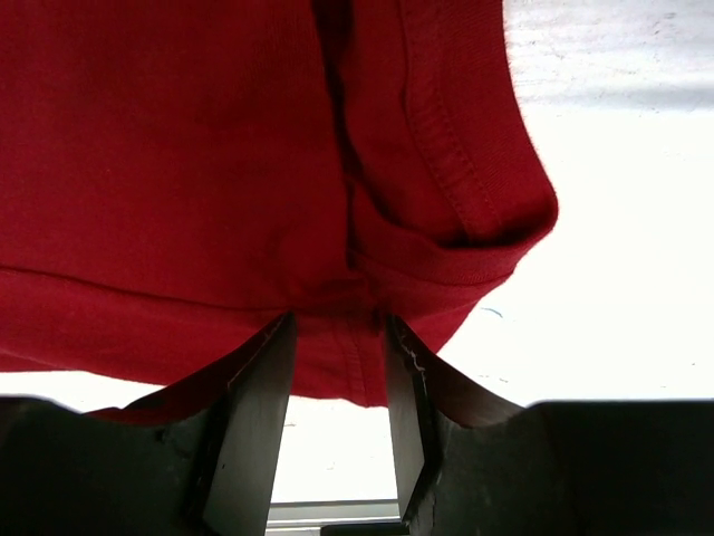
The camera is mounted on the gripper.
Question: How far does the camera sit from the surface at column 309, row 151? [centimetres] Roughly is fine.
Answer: Its depth is about 12 cm.

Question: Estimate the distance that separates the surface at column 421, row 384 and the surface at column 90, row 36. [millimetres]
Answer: I'd say 105 mm.

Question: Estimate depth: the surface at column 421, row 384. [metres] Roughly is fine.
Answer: 0.09 m, roughly.

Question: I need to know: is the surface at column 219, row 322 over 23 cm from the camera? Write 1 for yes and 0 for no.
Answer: 0

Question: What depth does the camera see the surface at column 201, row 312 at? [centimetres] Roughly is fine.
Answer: Roughly 15 cm.

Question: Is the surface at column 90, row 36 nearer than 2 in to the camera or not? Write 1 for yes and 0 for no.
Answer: 0

